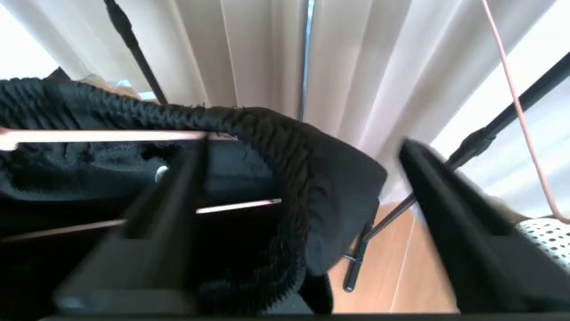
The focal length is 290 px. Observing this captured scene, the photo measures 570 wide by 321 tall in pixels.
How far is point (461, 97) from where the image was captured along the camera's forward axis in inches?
24.43

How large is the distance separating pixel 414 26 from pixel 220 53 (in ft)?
1.887

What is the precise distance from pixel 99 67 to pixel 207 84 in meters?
0.788

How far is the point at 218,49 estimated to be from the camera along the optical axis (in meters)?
0.881

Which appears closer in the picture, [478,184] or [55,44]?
[478,184]

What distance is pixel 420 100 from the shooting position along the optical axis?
2.423ft

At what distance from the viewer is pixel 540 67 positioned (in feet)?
1.679

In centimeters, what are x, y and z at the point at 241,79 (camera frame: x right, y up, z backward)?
(-13.7, 25.9, -93.5)

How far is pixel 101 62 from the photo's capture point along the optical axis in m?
1.396

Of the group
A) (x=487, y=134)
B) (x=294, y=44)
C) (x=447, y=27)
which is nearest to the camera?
(x=487, y=134)

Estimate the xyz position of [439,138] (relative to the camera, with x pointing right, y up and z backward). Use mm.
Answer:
(400, 54, -736)

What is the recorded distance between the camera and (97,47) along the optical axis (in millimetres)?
1269

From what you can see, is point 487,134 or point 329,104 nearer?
point 487,134

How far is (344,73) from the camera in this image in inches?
30.03

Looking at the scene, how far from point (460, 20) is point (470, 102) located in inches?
6.80

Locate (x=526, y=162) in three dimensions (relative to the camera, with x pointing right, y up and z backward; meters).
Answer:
(0.595, -0.008, -0.697)

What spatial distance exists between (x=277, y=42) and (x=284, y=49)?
2.9 centimetres

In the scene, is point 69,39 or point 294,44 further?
point 69,39

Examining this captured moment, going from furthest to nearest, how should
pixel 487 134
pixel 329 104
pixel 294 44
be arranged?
pixel 329 104, pixel 294 44, pixel 487 134

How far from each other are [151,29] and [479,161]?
1109 mm

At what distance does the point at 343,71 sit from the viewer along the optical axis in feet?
2.478

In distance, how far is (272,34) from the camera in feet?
2.495

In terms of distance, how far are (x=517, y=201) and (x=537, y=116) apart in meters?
0.388
